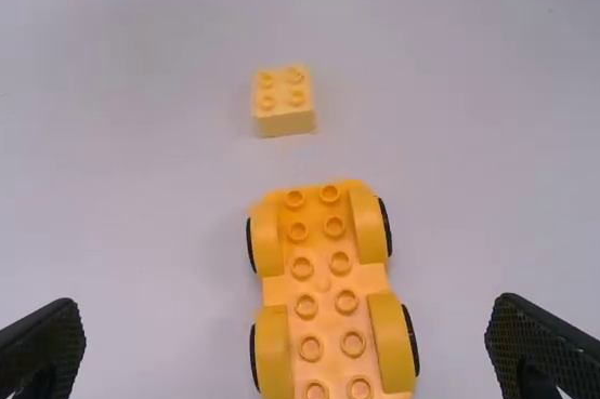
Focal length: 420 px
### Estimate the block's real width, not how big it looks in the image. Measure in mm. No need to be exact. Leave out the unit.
33

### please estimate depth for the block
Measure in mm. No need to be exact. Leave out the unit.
229

